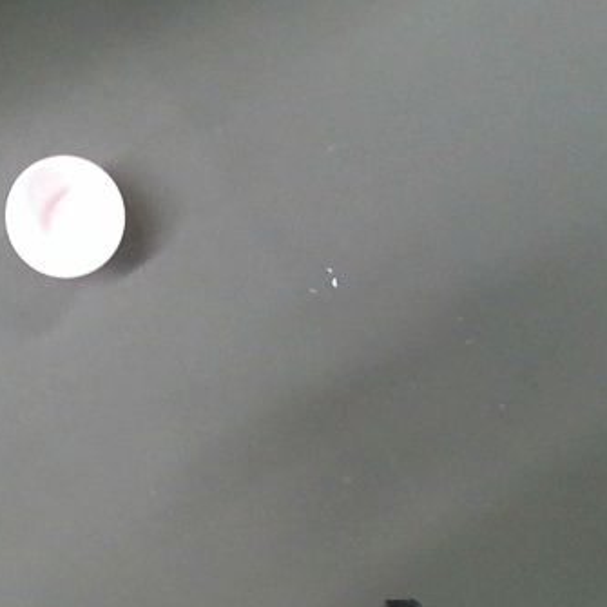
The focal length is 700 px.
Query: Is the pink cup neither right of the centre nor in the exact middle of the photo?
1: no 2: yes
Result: 2: yes
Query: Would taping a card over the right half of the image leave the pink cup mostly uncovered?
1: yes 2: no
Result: 1: yes
